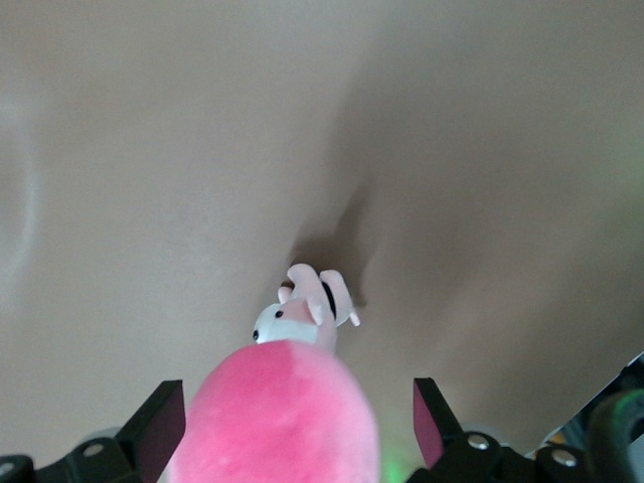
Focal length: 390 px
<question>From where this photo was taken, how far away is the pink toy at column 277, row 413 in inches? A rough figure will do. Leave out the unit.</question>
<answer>8</answer>
